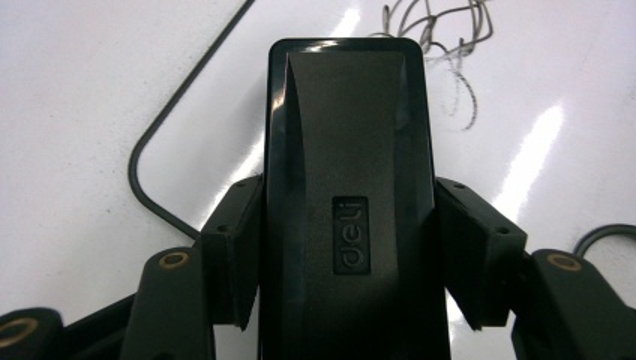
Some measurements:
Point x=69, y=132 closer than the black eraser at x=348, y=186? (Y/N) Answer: N
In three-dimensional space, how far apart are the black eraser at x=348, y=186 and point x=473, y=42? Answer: 3.9 inches
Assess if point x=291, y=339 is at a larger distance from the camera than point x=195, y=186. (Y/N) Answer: N
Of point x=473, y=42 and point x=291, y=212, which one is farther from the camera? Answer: Point x=473, y=42
